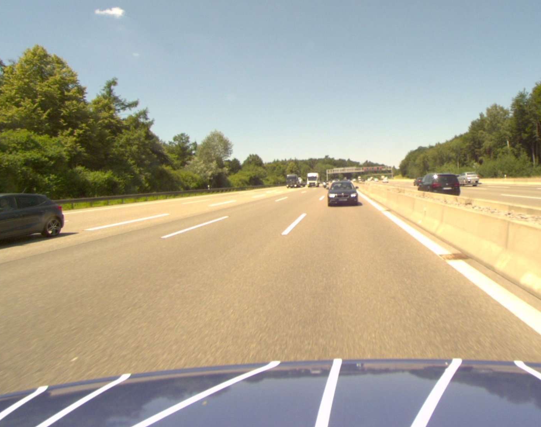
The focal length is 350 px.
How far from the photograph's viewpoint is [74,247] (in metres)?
11.2

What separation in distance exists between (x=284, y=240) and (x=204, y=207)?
1594 centimetres

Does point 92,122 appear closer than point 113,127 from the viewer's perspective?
Yes

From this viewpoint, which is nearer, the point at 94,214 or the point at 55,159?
the point at 94,214

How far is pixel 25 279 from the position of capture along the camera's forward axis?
305 inches

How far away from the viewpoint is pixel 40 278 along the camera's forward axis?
7.68m

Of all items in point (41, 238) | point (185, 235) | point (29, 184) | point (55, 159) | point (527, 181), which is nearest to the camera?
point (185, 235)

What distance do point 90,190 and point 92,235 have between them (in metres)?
26.6

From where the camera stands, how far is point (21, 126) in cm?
3978

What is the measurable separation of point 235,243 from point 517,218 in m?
7.03

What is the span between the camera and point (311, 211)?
18449mm

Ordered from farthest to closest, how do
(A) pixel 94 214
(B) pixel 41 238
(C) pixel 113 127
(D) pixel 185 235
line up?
(C) pixel 113 127, (A) pixel 94 214, (B) pixel 41 238, (D) pixel 185 235

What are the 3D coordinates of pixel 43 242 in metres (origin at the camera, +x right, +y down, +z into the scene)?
(-6.77, 0.81, 12.68)

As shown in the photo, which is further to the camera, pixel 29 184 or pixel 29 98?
pixel 29 98

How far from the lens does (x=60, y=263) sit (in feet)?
29.9

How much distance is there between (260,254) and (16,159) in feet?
92.0

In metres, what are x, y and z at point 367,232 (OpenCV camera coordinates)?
(3.03, 0.59, 10.44)

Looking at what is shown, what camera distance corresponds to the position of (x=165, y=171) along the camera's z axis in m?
52.0

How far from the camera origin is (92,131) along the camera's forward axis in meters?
42.1

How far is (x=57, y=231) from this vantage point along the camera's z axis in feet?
42.4

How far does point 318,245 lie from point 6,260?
7395 mm

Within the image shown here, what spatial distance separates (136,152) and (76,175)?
12080mm

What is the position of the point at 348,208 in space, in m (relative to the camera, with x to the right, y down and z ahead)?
(4.49, -0.30, 19.15)
